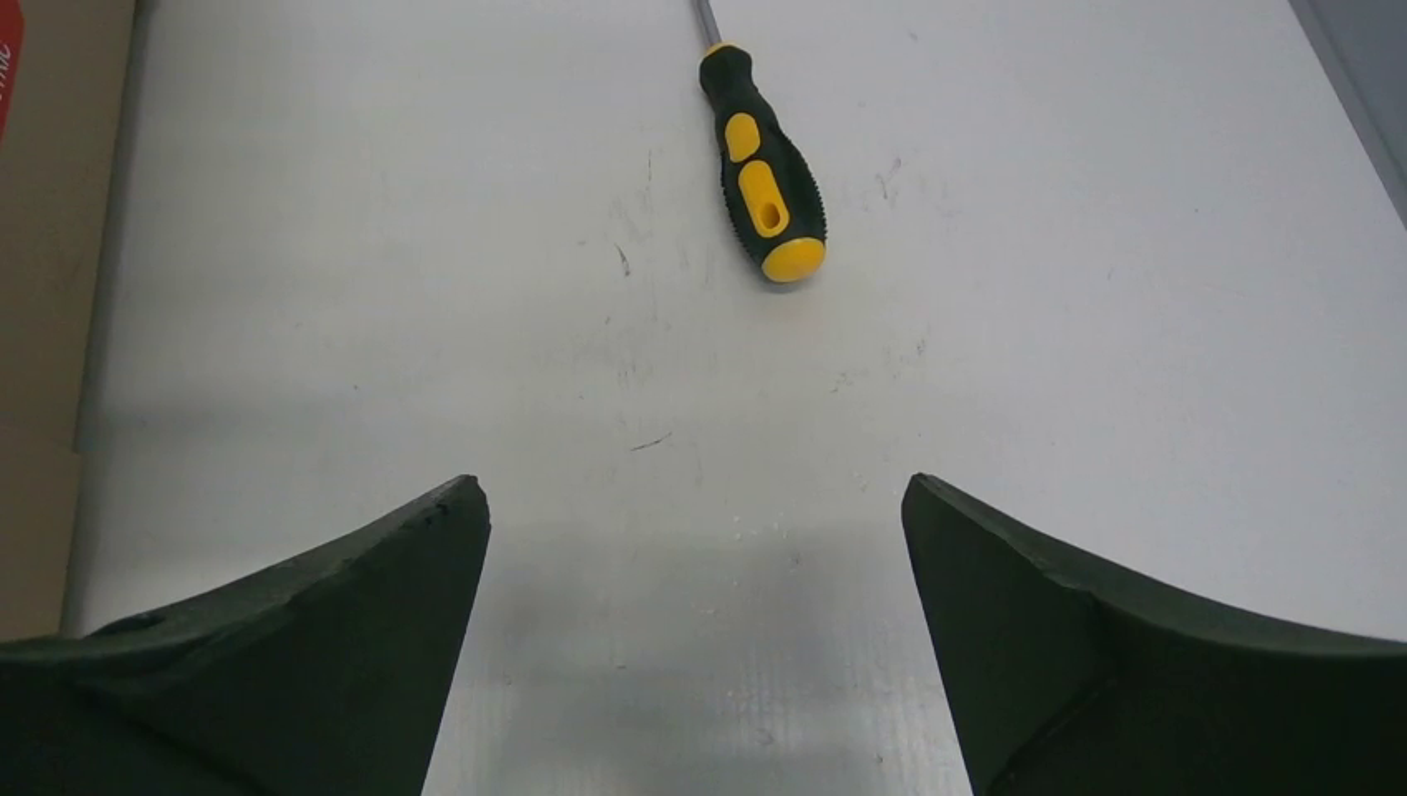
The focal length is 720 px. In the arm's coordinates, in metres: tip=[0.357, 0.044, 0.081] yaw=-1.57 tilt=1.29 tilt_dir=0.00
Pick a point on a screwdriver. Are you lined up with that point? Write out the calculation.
Screwdriver: pixel (769, 183)
Spot straight below the gripper: (701, 551)
Offset right in the image: about 0.020 m
Offset up in the image: about 0.112 m
Image right, in the arm's axes = (cos(yaw), sin(yaw)) = (cos(-1.57), sin(-1.57)) = (0.001, -1.000)
Image up, in the arm's axes = (-sin(yaw), cos(yaw)) = (1.000, 0.001)
Move = offset right * image right + offset up * image up = 0.020 * (0.001, -1.000) + 0.112 * (1.000, 0.001) = (0.112, -0.020) m
Goal = tip + move = (0.357, 0.044) + (0.112, -0.020) = (0.469, 0.024) m
Distance to move = sqrt(0.112^2 + (-0.020)^2) = 0.114 m
Lined up (within 0.02 m)? 0.114 >= 0.02, so no
